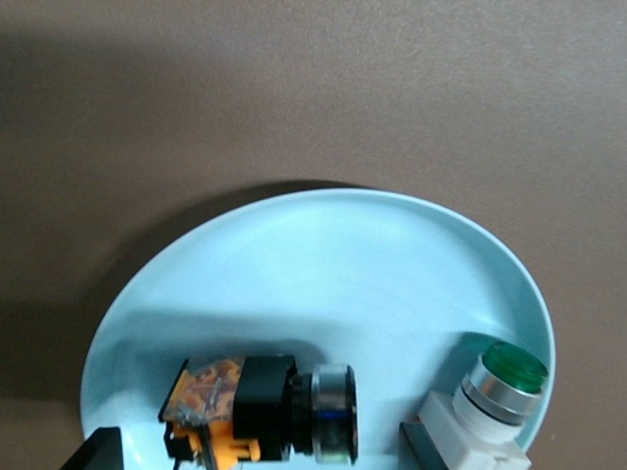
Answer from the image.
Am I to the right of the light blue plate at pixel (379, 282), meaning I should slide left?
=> No.
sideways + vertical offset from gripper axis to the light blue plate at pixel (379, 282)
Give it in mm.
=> 43 to the right / 51 up
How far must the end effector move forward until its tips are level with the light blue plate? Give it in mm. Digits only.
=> 20
